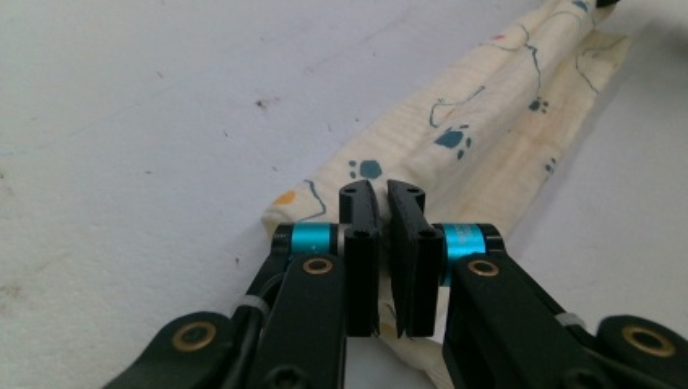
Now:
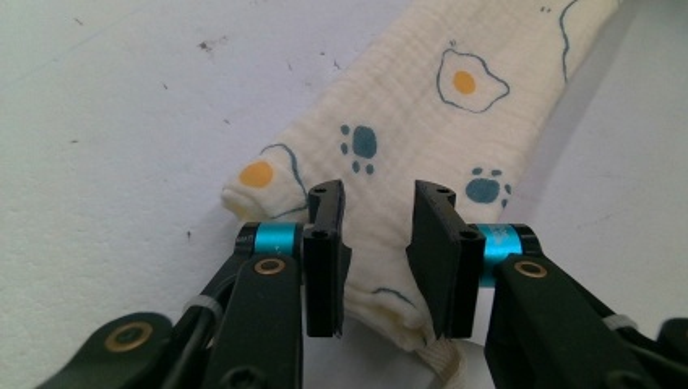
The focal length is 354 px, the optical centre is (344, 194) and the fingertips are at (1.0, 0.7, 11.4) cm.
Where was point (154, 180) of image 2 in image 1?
[212, 212]
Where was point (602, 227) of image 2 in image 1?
[588, 292]
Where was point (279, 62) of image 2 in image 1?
[321, 123]
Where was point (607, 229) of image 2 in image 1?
[592, 293]
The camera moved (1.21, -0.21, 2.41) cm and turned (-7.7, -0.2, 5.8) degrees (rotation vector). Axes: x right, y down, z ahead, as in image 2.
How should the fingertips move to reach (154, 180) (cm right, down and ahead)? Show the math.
Same point in image 1: (212, 212)
Lens distortion: small
Without the rotation = (212, 212) rotated by (7.7, 0.2, -5.8) degrees = (214, 178)
Shift in x = 214 - 154 = 60 px
Pixels from centre = 214 - 344 = -130 px
Depth = (focal length × move right - pixels from centre × move ahead) / shift = (354 × 1.21 - (-130) × 2.41) / 60 = (428.34 - (-313.3)) / 60 = 741.64 / 60 = 12.4 cm
Right of the camera = (x - centre x) × depth / focal length = (154 - 344) × 12.4 / 354 = -6.7 cm
Down from the camera = (y - centre y) × depth / focal length = (180 - 194) × 12.4 / 354 = -0.5 cm
From the fingertips = (right, down, depth) - fingertips = (-6.7, -0.5, 12.4) - (1.0, 0.7, 11.4) = (-7.7, -1.2, 1.0) cm
Between the fingers? no
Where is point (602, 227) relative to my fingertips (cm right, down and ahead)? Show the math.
Same point in image 1: (588, 292)
Lens distortion: small
Without the rotation = (588, 292) rotated by (7.7, 0.2, -5.8) degrees = (590, 218)
Shift in x = 590 - 602 = -12 px
Pixels from centre = 590 - 344 = 246 px
Depth = (focal length × move right - pixels from centre × move ahead) / shift = (354 × 1.21 - 246 × 2.41) / (-12) = (428.34 - 592.86) / (-12) = -164.52 / (-12) = 13.7 cm
Right of the camera = (x - centre x) × depth / focal length = (602 - 344) × 13.7 / 354 = 10.0 cm
Down from the camera = (y - centre y) × depth / focal length = (227 - 194) × 13.7 / 354 = 1.3 cm
From the fingertips = (right, down, depth) - fingertips = (10.0, 1.3, 13.7) - (1.0, 0.7, 11.4) = (9.0, 0.6, 2.3) cm
Between the fingers? no
